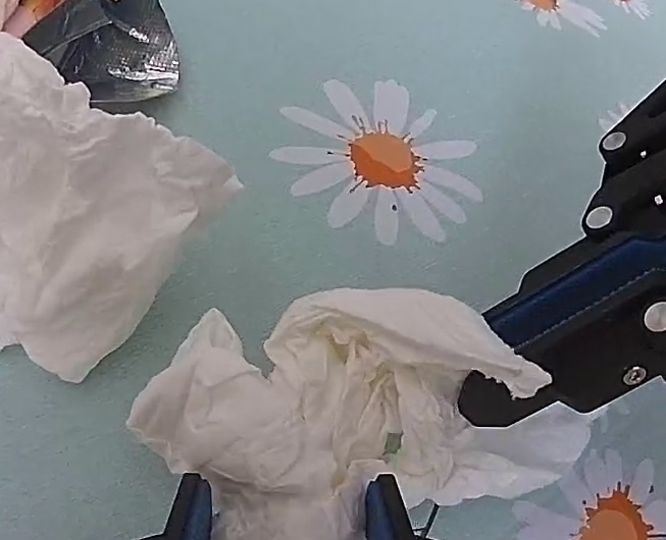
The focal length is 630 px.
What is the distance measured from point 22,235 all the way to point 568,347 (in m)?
0.115

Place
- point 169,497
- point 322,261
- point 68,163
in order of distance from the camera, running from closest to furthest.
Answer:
point 68,163, point 169,497, point 322,261

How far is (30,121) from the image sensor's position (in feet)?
0.352

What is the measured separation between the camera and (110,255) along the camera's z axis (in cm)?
12.0

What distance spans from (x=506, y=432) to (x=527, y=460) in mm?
11

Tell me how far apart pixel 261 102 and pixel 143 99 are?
0.038m

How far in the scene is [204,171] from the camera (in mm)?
125

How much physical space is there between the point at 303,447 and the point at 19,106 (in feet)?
0.281

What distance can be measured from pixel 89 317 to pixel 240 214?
60 millimetres

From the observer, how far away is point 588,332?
4.75 inches

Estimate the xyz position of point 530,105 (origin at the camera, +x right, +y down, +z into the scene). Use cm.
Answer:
(7.7, -6.5, 23.1)

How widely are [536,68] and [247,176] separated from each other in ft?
0.456

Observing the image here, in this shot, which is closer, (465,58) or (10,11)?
(10,11)

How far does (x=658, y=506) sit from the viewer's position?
16.7 cm

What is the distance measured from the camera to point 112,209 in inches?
4.64

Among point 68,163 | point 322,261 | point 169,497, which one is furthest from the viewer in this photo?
point 322,261

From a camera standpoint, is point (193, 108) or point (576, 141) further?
point (576, 141)

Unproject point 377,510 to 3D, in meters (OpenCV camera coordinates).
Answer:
(0.009, 0.043, 0.108)

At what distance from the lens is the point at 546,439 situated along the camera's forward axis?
0.492 ft

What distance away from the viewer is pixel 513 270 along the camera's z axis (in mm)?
191

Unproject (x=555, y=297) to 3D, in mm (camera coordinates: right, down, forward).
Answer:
(50, 5, 135)

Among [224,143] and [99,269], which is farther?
[224,143]

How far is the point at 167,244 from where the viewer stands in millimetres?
124
